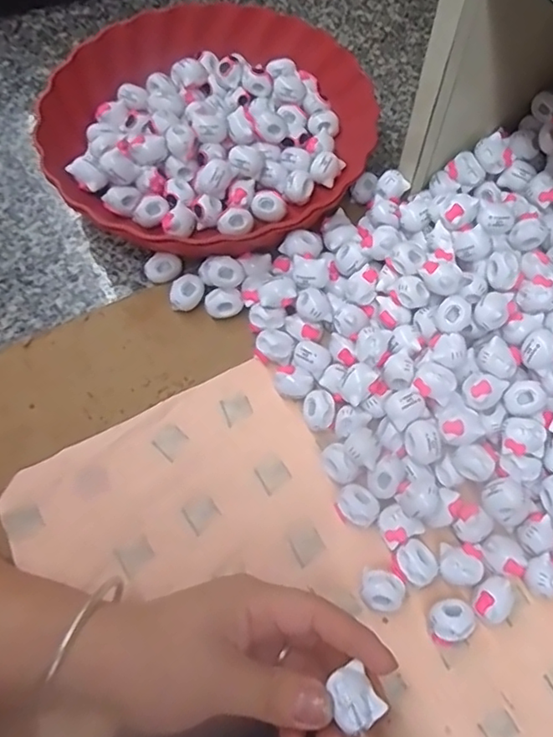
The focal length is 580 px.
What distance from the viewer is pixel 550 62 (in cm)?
34.6

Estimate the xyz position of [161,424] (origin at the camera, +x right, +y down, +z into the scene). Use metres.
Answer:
(-0.068, 0.032, 0.381)

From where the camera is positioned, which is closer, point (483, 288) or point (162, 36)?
point (483, 288)

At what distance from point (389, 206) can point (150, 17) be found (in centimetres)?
26.0

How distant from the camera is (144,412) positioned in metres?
0.39

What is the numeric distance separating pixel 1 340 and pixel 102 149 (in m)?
0.15

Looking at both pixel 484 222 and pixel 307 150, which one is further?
pixel 307 150

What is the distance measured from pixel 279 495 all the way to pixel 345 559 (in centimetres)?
5.4

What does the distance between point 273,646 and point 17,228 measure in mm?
338

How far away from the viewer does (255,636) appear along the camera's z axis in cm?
28.0

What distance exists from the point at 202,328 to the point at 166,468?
0.10 metres

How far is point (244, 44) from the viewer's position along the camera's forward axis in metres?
0.48

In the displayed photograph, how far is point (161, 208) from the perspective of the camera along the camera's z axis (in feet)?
1.38

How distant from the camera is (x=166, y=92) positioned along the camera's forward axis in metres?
0.45

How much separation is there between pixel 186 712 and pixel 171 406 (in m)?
0.17

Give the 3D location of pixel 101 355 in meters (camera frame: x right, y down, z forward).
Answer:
(-0.111, -0.012, 0.401)

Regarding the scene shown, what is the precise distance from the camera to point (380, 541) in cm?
34.7

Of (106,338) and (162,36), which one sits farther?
(162,36)

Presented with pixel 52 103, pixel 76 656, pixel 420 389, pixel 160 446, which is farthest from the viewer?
pixel 52 103

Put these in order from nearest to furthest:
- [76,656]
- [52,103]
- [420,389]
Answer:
[76,656], [420,389], [52,103]

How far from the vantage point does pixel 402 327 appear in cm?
36.3

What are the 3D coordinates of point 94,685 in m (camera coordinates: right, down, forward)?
(-0.074, 0.133, 0.277)

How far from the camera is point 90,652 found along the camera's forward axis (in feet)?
0.93
